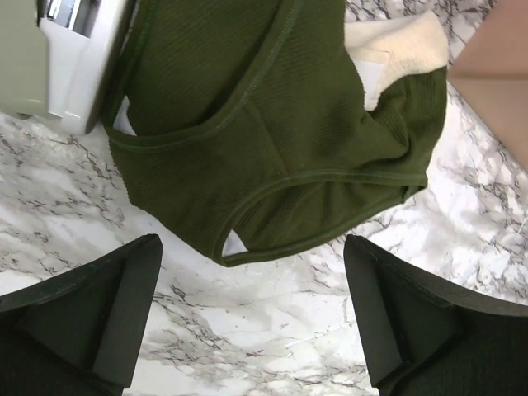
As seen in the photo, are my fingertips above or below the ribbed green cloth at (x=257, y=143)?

below

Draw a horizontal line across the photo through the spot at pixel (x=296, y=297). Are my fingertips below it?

no

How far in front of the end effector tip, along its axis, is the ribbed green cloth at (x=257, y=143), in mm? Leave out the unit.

62

